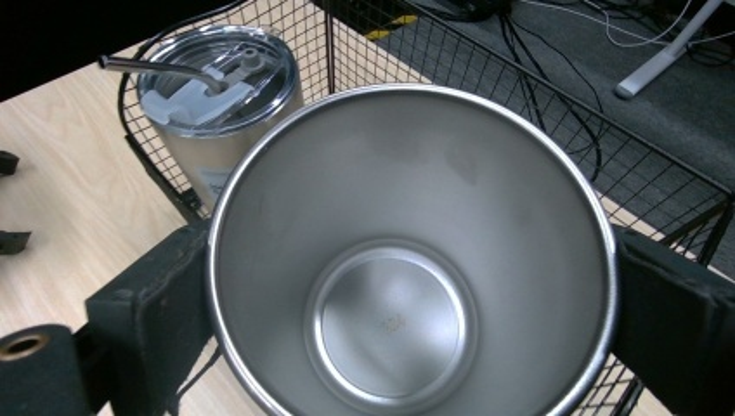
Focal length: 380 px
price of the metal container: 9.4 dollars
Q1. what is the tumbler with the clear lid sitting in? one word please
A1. basket

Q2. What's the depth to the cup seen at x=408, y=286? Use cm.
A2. 12.0 cm

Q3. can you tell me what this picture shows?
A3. a gripper is holding an open metal container, seen from above, with a lidded tumbler and a black wire basket behind it on a light wood surface.

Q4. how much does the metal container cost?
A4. the metal container costs 9.4 dollars.

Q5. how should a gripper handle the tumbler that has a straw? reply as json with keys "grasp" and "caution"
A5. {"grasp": "hold it around the sides of the body", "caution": "keep it upright and don't pull on the straw or lid"}

